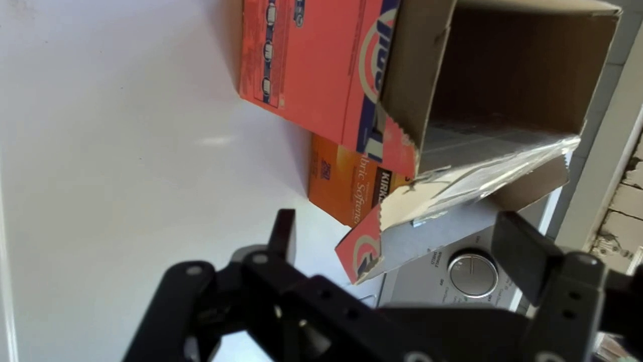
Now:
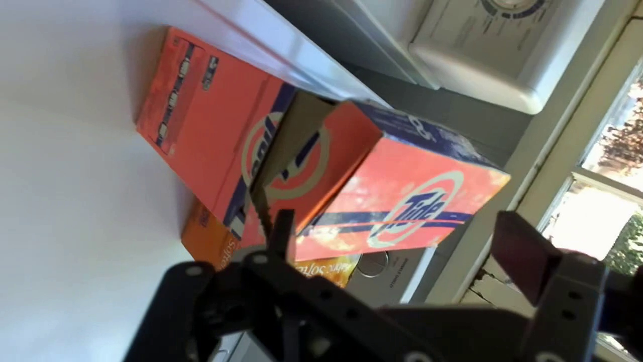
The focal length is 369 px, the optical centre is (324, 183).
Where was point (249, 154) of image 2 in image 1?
[367, 69]
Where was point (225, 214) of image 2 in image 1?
[357, 139]
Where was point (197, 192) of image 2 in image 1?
[319, 130]
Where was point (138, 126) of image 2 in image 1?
[241, 93]
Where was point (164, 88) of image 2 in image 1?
[257, 44]
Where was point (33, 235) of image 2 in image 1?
[187, 216]
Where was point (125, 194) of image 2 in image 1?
[248, 162]
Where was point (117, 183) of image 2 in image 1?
[239, 153]
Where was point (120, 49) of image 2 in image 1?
[207, 19]
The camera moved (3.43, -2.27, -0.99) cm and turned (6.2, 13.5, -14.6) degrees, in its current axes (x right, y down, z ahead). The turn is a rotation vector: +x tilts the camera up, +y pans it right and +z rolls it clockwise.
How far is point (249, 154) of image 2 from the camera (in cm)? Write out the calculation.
In image 1: (367, 69)
Lens distortion: small
With the camera's turn undone = (367, 69) rotated by (-6.2, -13.5, 14.6) degrees = (302, 115)
Disparity in x = 302 - 249 = 53 px
Pixels from centre = 302 - 324 = -22 px
Depth = (focal length × move right - pixels from centre × move ahead) / disparity = (369 × 3.43 - (-22) × (-0.99)) / 53 = (1265.67 - 21.78) / 53 = 1243.89 / 53 = 23.5 cm
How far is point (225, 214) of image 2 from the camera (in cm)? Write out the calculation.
In image 1: (357, 139)
Lens distortion: small
With the camera's turn undone = (357, 139) rotated by (-6.2, -13.5, 14.6) degrees = (275, 177)
Disparity in x = 275 - 225 = 50 px
Pixels from centre = 275 - 324 = -49 px
Depth = (focal length × move right - pixels from centre × move ahead) / disparity = (369 × 3.43 - (-49) × (-0.99)) / 50 = (1265.67 - 48.51) / 50 = 1217.16 / 50 = 24.3 cm
